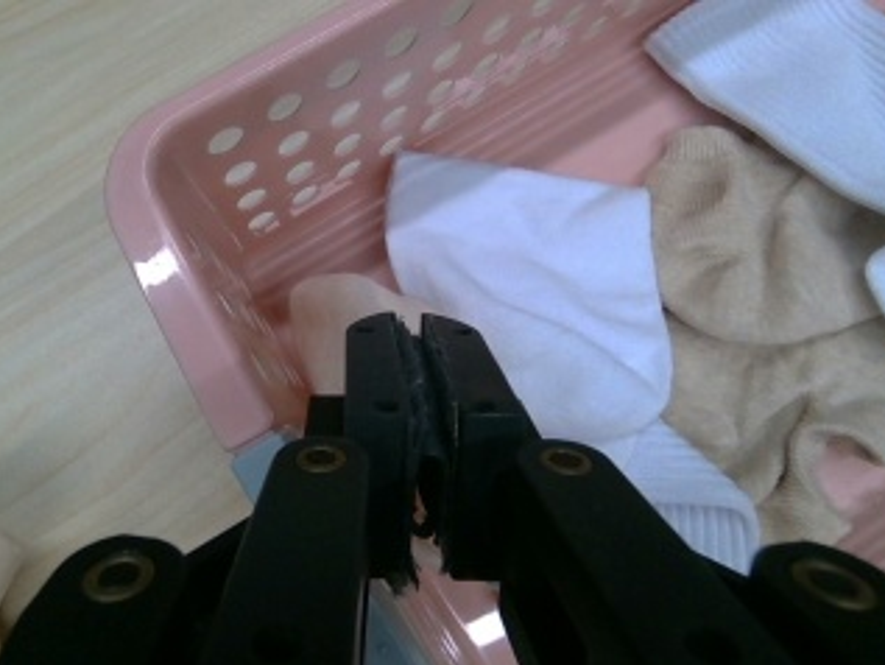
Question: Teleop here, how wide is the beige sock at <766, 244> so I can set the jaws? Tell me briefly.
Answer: Approximately 7.1 centimeters.

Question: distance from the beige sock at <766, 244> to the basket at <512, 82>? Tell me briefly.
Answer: That's roughly 9.2 centimeters.

